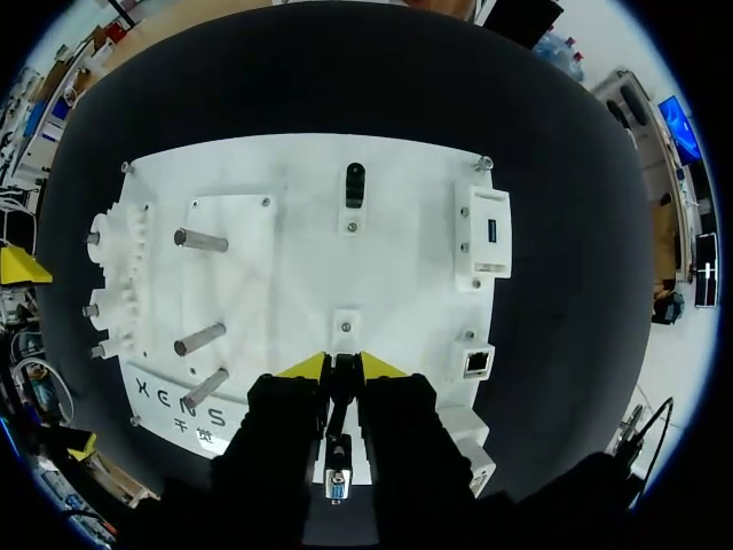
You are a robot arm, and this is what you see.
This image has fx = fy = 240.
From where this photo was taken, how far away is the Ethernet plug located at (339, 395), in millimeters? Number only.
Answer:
89
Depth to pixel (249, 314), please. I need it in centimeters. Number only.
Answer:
12.7
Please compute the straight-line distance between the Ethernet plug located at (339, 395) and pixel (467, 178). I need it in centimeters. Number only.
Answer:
14.0
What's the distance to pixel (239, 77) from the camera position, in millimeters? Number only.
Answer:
137
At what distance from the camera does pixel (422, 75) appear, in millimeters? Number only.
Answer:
140
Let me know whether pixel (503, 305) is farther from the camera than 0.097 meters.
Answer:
yes
